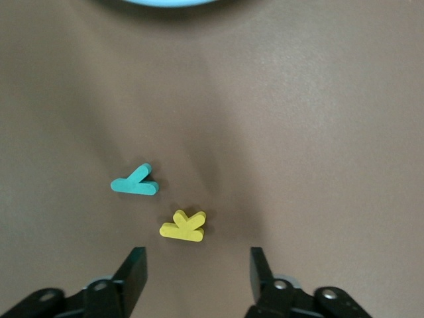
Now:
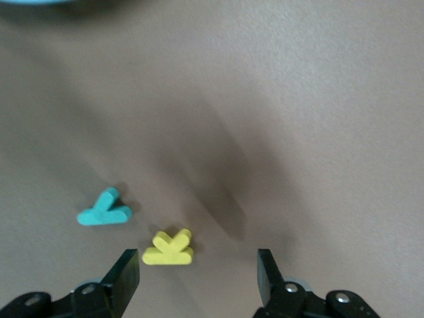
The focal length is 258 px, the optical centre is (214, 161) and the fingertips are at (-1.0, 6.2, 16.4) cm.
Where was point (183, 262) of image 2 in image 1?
[194, 239]
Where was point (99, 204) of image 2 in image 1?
[133, 176]
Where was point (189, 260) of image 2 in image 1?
[200, 238]
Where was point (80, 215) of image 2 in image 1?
[114, 182]
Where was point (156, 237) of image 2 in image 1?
[176, 213]
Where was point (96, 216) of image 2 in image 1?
[128, 185]
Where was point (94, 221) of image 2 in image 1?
[125, 189]
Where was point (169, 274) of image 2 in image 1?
[181, 248]
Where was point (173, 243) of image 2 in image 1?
[189, 221]
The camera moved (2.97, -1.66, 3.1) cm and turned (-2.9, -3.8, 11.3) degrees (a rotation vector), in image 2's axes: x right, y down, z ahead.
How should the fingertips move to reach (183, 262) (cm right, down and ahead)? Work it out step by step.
Same point in image 1: (194, 239)
Lens distortion: small
Without the rotation = (194, 239) rotated by (2.9, 3.8, -11.3) degrees = (225, 226)
Parallax in x = 225 - 183 = 42 px
Pixels from centre = 225 - 214 = 11 px
Depth = (focal length * move right - pixels from centre * move ahead) / parallax = (258 * 2.97 - 11 * 3.1) / 42 = (766.26 - 34.1) / 42 = 732.16 / 42 = 17.4 cm
Right of the camera = (x - centre x) * depth / focal length = (183 - 214) * 17.4 / 258 = -2.1 cm
Down from the camera = (y - centre y) * depth / focal length = (262 - 161) * 17.4 / 258 = 6.8 cm
From the fingertips = (right, down, depth) - fingertips = (-2.1, 6.8, 17.4) - (-1.0, 6.2, 16.4) = (-1.1, 0.6, 1.0) cm
Would the fingertips close on that exact spot? maybe
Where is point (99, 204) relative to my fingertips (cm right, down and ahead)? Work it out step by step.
Same point in image 1: (133, 176)
Lens distortion: small
Without the rotation = (133, 176) rotated by (2.9, 3.8, -11.3) degrees = (155, 176)
Parallax in x = 155 - 99 = 56 px
Pixels from centre = 155 - 214 = -59 px
Depth = (focal length * move right - pixels from centre * move ahead) / parallax = (258 * 2.97 - (-59) * 3.1) / 56 = (766.26 - (-182.9)) / 56 = 949.16 / 56 = 16.9 cm
Right of the camera = (x - centre x) * depth / focal length = (99 - 214) * 16.9 / 258 = -7.5 cm
Down from the camera = (y - centre y) * depth / focal length = (204 - 161) * 16.9 / 258 = 2.8 cm
From the fingertips = (right, down, depth) - fingertips = (-7.5, 2.8, 16.9) - (-1.0, 6.2, 16.4) = (-6.5, -3.4, 0.5) cm
Would the fingertips close on that exact spot? no
